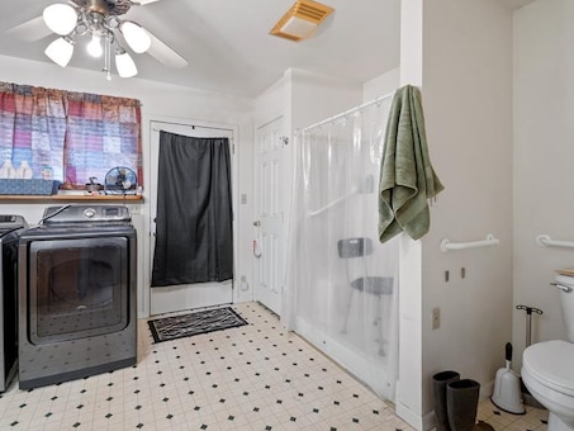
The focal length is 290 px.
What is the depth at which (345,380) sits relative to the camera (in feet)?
6.75

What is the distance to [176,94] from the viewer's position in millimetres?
2994

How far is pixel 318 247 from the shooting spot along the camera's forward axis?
248 cm

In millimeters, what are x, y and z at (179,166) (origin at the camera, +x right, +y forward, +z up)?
(-1186, 3013, 533)

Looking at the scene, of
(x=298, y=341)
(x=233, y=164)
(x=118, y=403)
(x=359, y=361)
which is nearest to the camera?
(x=118, y=403)

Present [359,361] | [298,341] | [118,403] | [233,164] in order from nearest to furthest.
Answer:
[118,403], [359,361], [298,341], [233,164]

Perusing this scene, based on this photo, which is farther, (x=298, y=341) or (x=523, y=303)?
(x=298, y=341)

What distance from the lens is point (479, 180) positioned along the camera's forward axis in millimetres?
1919

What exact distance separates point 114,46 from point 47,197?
1379 mm

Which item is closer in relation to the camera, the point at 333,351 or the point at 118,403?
the point at 118,403

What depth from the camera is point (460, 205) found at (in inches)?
71.5

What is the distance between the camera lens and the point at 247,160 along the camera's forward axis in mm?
3429

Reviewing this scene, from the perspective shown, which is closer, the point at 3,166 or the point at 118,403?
the point at 118,403

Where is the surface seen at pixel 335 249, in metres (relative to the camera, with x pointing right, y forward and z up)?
(0.35, 2.33, -0.26)

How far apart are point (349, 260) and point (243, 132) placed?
2037mm

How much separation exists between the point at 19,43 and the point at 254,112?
224cm

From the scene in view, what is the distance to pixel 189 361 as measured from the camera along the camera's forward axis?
216 cm

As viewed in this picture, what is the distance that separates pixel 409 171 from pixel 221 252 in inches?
90.1

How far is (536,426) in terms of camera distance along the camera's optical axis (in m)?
1.76

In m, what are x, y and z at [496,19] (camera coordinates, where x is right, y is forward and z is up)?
(1.32, 1.98, 1.26)

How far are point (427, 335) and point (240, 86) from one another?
9.20ft

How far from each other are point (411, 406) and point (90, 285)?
2157mm

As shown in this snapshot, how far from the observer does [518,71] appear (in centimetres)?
207
